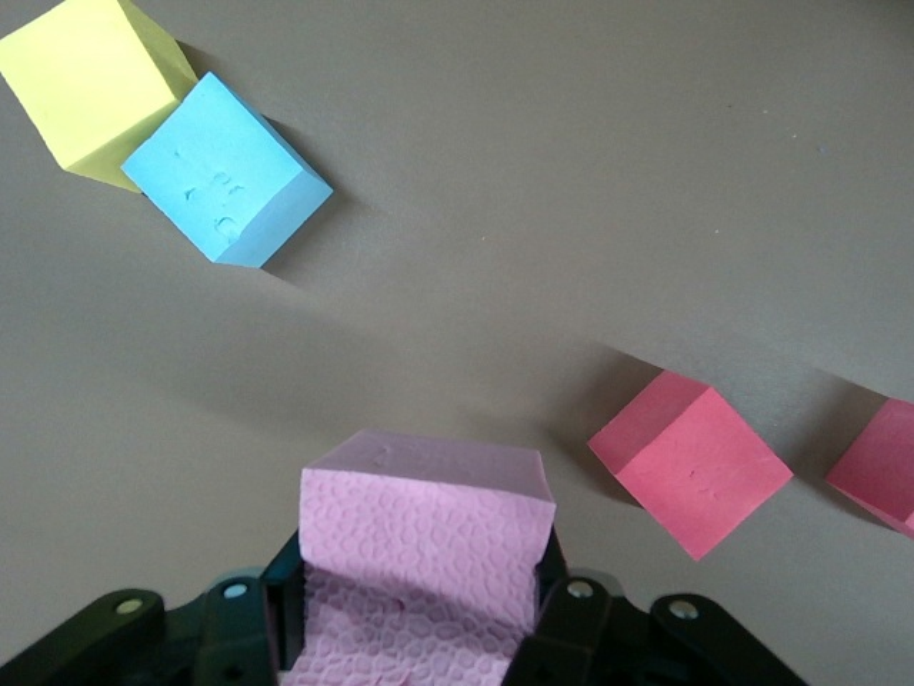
If the image were spun half a turn in its own plane, would the yellow cube at (93, 70) lie to the right or left of the pink block at (680, 449)?
right
From the camera's view, would pushing the light blue block at (217, 167) on its left side make it slide toward the pink block at (680, 449)?
yes
If this photo were printed on thin paper, held up to a light and viewed from the back, on which side would the light blue block at (217, 167) be: right or left?
right
